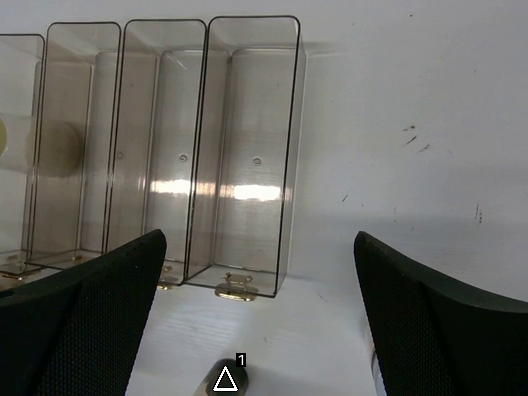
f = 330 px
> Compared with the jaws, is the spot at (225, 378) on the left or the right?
Left
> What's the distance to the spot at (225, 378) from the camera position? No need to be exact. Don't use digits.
Twelve inches
